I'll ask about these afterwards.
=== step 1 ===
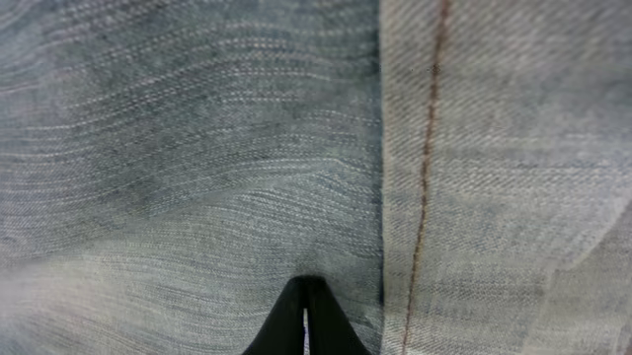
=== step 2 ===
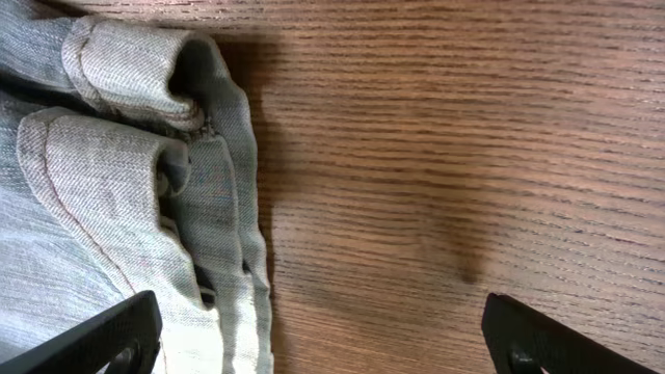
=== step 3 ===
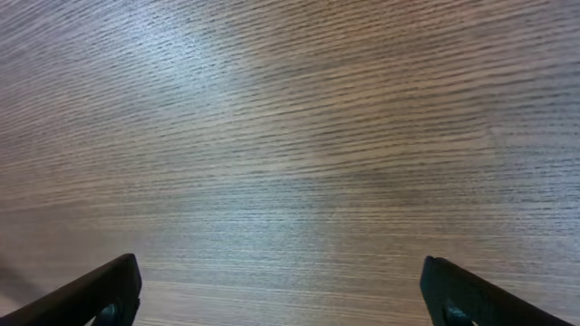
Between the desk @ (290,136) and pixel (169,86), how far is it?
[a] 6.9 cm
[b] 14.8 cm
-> [a] 6.9 cm
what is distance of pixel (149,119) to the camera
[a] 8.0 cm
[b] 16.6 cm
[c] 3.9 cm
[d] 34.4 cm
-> [b] 16.6 cm
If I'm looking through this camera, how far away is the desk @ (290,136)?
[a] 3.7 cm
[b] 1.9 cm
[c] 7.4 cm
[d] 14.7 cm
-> [d] 14.7 cm
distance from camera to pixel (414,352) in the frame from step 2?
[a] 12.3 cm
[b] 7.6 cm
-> [a] 12.3 cm
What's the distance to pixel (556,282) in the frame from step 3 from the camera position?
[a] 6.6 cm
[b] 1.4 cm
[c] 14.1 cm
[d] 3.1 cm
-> [c] 14.1 cm
